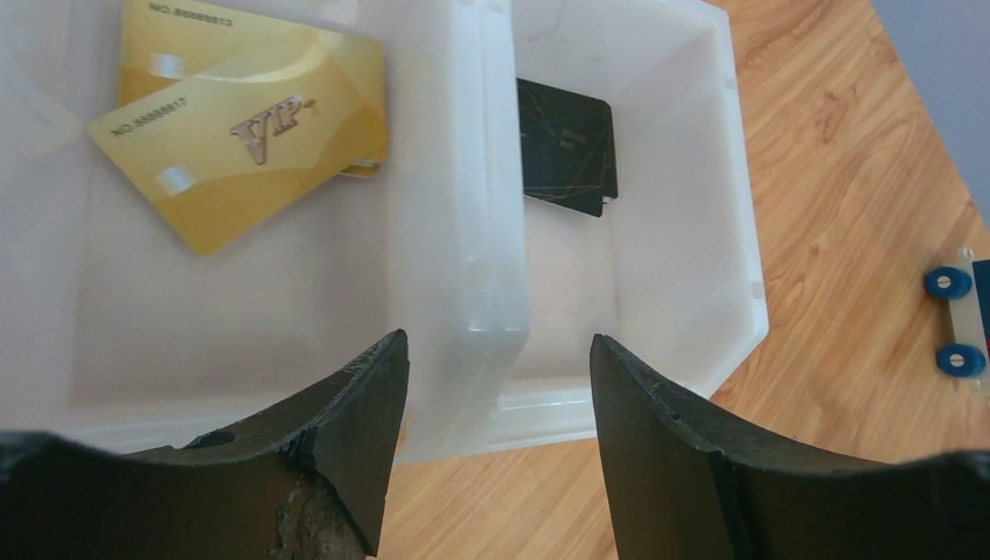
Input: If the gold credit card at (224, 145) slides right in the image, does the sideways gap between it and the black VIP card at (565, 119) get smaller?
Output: yes
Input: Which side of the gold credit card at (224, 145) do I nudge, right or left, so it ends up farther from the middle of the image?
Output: right
